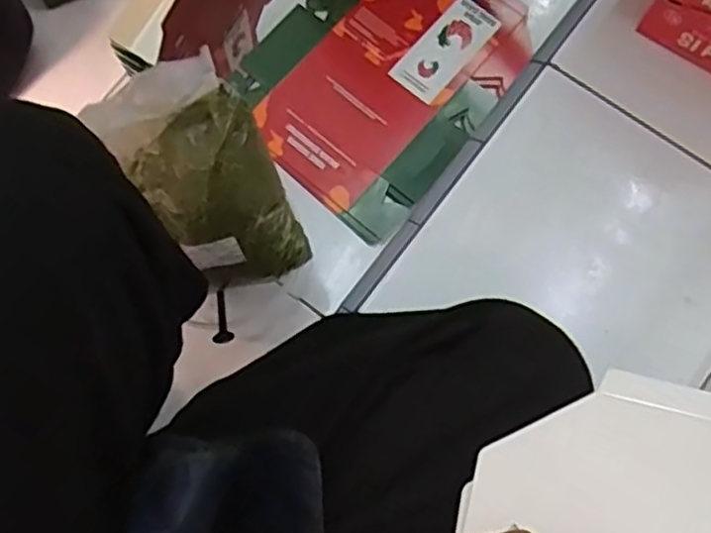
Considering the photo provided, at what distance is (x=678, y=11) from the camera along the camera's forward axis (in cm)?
60.3

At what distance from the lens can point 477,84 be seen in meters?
0.842

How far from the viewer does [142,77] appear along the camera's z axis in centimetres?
61.3

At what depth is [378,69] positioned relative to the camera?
2.795 ft

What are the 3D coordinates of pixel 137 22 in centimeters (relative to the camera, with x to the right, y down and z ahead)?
(-31.1, -34.8, 99.2)

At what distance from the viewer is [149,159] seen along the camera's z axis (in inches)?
26.27

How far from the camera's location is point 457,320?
1.532ft

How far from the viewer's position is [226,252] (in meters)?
0.658

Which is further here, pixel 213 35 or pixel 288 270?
pixel 213 35

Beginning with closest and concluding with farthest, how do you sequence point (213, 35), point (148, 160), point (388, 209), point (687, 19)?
point (687, 19) < point (148, 160) < point (388, 209) < point (213, 35)

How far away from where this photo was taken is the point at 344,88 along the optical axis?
2.785 ft

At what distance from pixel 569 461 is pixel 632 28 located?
46.4 cm

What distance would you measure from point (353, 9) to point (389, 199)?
25.1 cm

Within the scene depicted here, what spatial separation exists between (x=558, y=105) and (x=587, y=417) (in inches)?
13.69

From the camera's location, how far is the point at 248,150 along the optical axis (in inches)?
24.59

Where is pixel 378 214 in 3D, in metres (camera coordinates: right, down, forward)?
(0.027, -0.061, 0.817)

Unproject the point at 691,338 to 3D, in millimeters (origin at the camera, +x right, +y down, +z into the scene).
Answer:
(289, 62, 598)

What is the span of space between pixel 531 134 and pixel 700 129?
166mm

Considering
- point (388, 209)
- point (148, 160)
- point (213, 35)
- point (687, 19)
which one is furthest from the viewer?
point (213, 35)

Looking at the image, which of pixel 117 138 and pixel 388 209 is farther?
pixel 388 209

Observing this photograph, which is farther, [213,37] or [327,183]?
[213,37]

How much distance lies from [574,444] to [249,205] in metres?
0.366

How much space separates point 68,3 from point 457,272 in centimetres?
87.9
